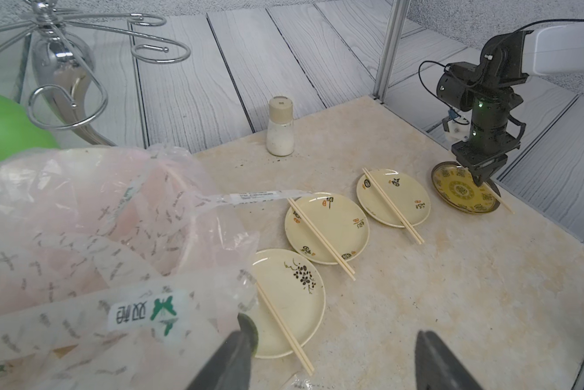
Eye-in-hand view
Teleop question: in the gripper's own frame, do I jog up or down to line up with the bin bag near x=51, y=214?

down

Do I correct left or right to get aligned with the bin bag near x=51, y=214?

left

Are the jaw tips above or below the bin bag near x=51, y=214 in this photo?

below

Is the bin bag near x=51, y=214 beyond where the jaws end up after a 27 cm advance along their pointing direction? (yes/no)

no

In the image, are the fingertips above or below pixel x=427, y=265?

below

